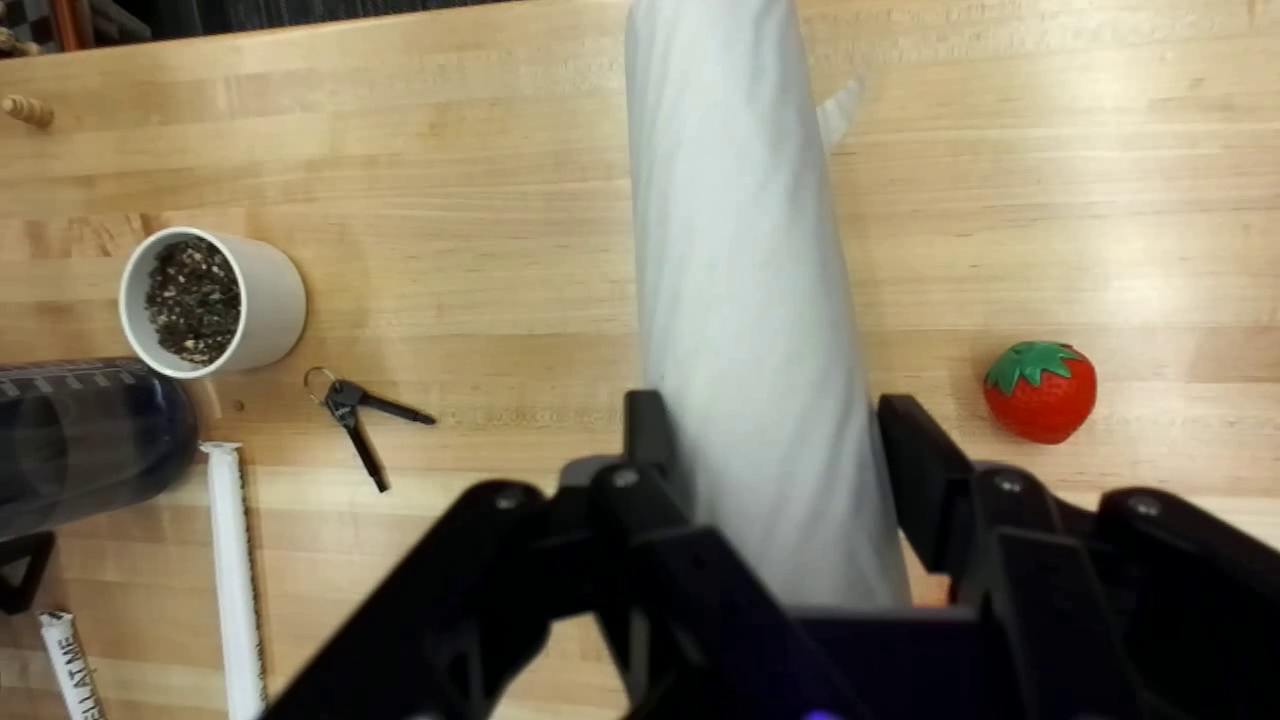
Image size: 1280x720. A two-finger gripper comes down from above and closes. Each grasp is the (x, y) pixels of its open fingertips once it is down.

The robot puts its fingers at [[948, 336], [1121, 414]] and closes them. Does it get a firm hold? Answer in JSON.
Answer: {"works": true}

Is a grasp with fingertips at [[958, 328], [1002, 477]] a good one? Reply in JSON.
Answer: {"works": false, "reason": "slips"}

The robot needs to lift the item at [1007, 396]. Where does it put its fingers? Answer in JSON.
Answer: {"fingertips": [[1000, 453], [1054, 319]]}

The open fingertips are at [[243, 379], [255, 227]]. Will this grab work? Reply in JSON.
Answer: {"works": true}

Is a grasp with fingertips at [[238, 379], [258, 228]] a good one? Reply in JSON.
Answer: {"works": true}

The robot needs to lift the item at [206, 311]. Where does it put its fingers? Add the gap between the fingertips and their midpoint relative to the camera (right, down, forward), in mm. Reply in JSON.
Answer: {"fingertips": [[240, 226], [245, 379]], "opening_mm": 90, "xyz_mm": [-234, -34, 431]}

